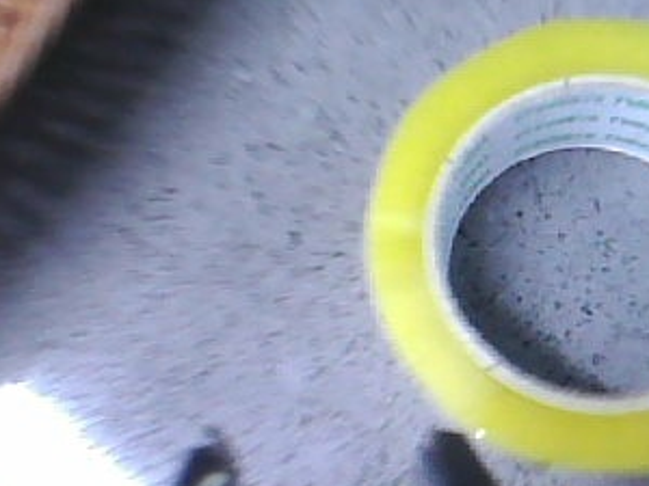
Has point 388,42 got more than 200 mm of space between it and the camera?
Yep
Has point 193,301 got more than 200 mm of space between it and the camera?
Yep
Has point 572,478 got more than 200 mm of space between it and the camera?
Yep
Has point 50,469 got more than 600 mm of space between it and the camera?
Nope
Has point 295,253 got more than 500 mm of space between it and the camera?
Nope
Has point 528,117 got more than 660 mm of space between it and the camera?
Nope
